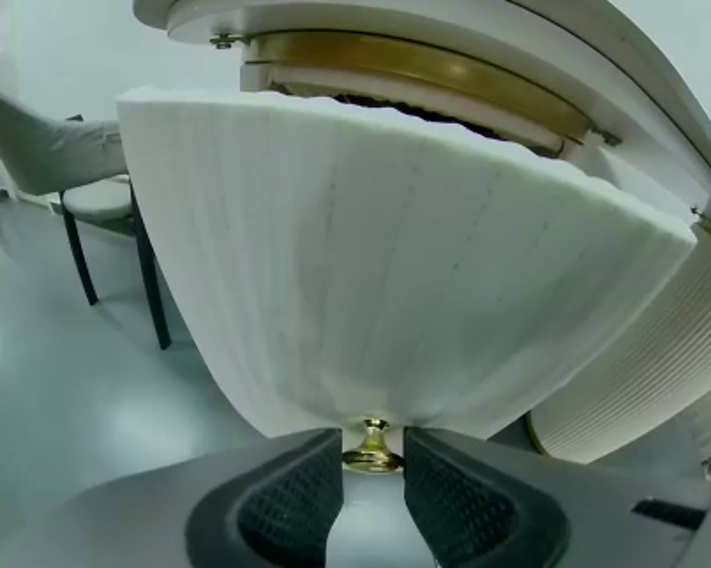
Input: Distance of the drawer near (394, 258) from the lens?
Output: Around 0.068 meters
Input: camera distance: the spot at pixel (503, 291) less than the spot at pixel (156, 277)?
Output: Yes
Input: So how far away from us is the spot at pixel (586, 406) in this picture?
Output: Around 0.501 meters
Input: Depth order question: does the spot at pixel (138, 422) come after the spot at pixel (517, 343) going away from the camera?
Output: Yes
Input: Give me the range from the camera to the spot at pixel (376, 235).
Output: Around 0.066 meters
